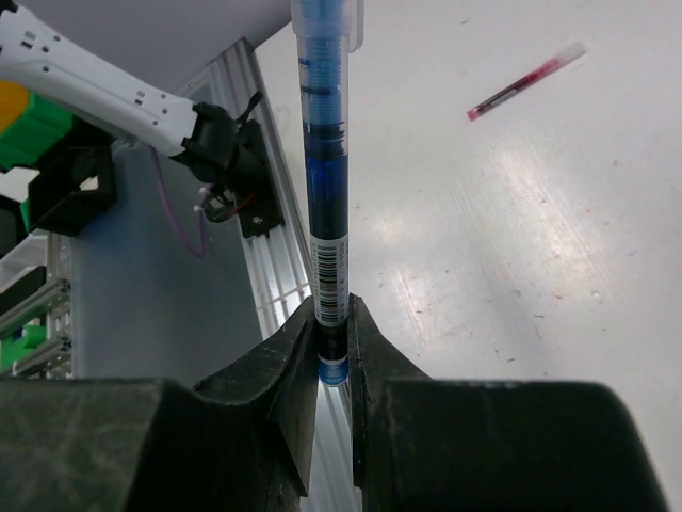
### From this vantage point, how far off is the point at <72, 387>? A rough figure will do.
Close to 35 mm.

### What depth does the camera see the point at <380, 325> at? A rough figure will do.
496 mm from the camera.

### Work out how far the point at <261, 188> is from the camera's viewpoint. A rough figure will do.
Looks like 629 mm.

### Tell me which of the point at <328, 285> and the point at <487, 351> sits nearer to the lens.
Going with the point at <328, 285>.

